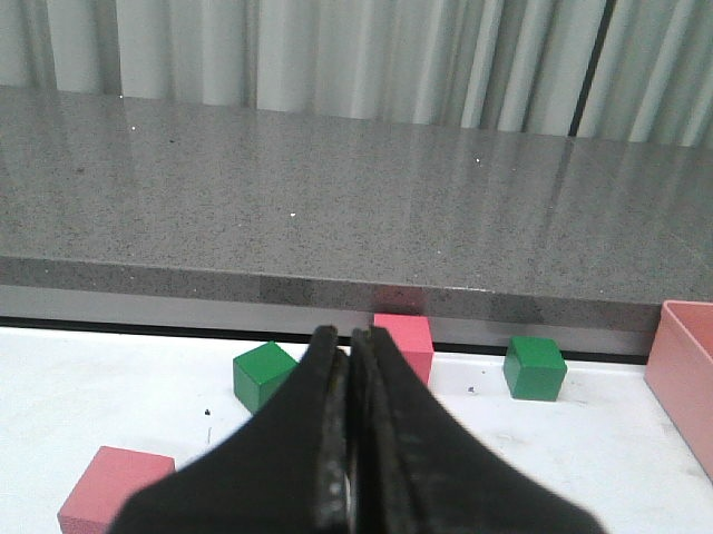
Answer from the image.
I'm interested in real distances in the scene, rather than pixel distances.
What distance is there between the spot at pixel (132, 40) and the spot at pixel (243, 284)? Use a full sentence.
Taking depth into account, the spot at pixel (132, 40) and the spot at pixel (243, 284) are 73.3 centimeters apart.
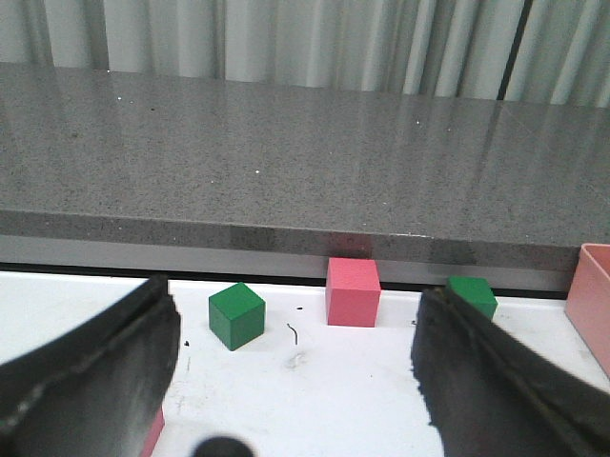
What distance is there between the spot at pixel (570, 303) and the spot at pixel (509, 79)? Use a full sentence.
Taking depth into account, the spot at pixel (570, 303) and the spot at pixel (509, 79) are 71.2 centimeters apart.
